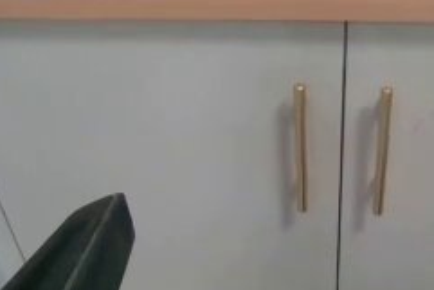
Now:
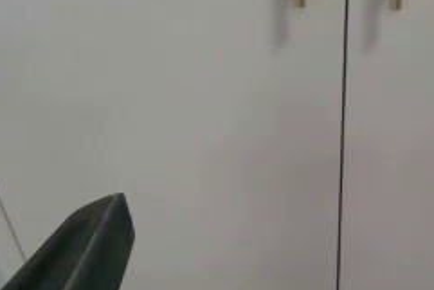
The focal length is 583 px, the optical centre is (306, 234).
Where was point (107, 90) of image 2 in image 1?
[144, 253]
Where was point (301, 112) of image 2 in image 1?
[303, 271]
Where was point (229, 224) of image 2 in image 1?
out of view
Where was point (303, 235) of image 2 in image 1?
out of view
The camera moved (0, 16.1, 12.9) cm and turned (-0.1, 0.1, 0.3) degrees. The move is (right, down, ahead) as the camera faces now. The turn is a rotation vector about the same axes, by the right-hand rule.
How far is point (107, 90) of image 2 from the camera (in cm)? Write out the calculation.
In image 1: (144, 253)
Lens distortion: small
Corrected for the turn = (144, 253) rotated by (0.1, -0.1, -0.3) degrees = (143, 253)
Shift in y = 253 - 90 = 163 px
Pixels from centre = 253 - 234 = 19 px
Depth = (focal length * move down - pixels from centre * move ahead) / shift = (583 * 16.1 - 19 * 12.9) / 163 = (9386.3 - 245.1) / 163 = 9141.2 / 163 = 56.1 cm
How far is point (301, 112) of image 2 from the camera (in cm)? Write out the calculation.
In image 1: (303, 271)
Lens distortion: small
Corrected for the turn = (303, 271) rotated by (0.1, -0.1, -0.3) degrees = (302, 270)
Shift in y = 270 - 112 = 158 px
Pixels from centre = 270 - 234 = 36 px
Depth = (focal length * move down - pixels from centre * move ahead) / shift = (583 * 16.1 - 36 * 12.9) / 158 = (9386.3 - 464.4) / 158 = 8921.9 / 158 = 56.5 cm
